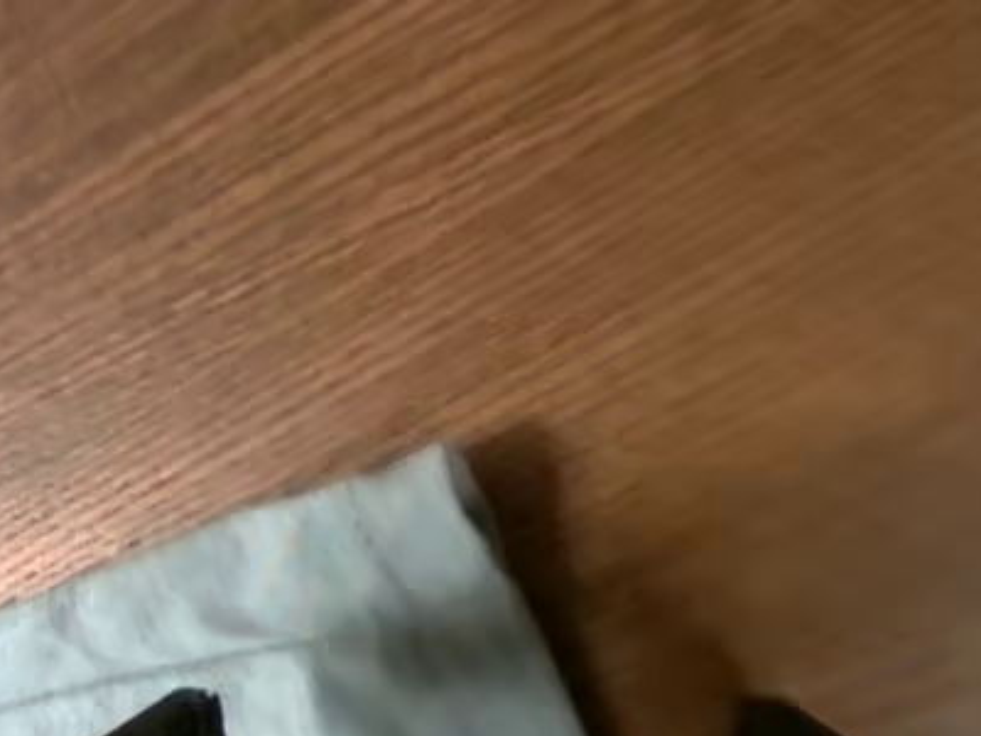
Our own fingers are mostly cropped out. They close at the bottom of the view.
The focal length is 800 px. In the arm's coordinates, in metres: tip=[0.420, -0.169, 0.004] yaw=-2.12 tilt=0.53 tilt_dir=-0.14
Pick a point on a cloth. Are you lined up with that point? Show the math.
Cloth: at (317, 624)
Spot straight below the gripper: (496, 704)
Gap right in the picture ≈ -0.027 m
Gap up in the picture ≈ 0.009 m
Picture right, in the arm's axes = (cos(yaw), sin(yaw)) = (cos(-2.12), sin(-2.12)) = (-0.522, -0.853)
Picture up, in the arm's axes = (-sin(yaw), cos(yaw)) = (0.853, -0.522)
Move = gap right * picture right + gap up * picture up = -0.027 * (-0.522, -0.853) + 0.009 * (0.853, -0.522) = (0.022, 0.018) m
Target = tip + move = (0.420, -0.169) + (0.022, 0.018) = (0.442, -0.151) m
Length of the move = sqrt(0.022^2 + 0.018^2) = 0.028 m
Lined up (within 0.02 m)? 0.028 >= 0.02, so no
